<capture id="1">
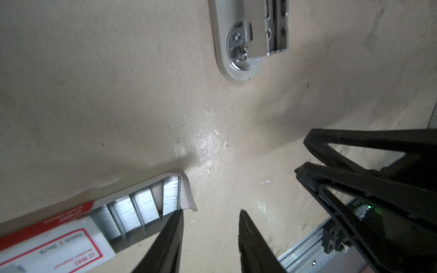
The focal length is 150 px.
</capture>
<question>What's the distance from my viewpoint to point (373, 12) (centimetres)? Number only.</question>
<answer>16.0</answer>
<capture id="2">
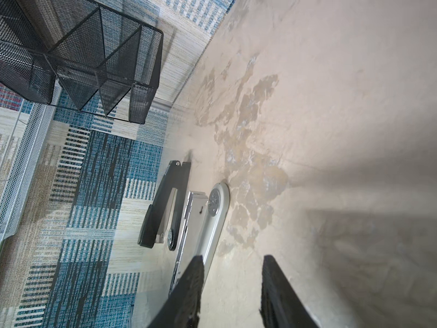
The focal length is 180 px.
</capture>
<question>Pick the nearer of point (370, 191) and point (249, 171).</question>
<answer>point (370, 191)</answer>
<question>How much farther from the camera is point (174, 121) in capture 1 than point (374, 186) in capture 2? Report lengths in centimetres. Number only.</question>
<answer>2.8</answer>
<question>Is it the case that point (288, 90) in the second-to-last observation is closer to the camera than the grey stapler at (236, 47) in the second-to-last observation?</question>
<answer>no</answer>
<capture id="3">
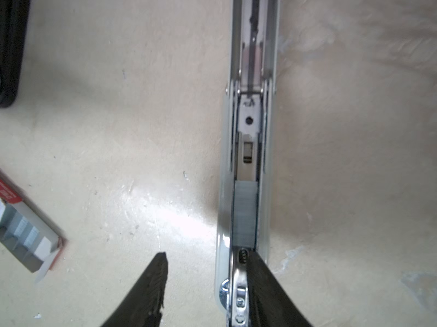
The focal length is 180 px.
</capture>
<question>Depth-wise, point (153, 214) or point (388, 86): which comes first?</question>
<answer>point (388, 86)</answer>
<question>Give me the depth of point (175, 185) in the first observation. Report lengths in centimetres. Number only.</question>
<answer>11.6</answer>
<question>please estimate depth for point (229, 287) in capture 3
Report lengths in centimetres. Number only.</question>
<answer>10.3</answer>
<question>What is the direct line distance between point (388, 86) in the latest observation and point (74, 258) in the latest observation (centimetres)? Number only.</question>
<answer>25.8</answer>
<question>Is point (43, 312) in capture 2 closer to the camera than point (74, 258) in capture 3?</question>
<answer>no</answer>
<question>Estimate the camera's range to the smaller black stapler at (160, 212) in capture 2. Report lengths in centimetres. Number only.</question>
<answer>33.5</answer>
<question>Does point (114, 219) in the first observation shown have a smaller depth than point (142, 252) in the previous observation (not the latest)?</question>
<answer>yes</answer>
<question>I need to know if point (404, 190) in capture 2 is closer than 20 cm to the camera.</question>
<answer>yes</answer>
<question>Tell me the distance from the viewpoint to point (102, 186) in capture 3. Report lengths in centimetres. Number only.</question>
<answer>14.3</answer>
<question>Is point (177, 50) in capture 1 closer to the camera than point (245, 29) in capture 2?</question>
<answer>yes</answer>
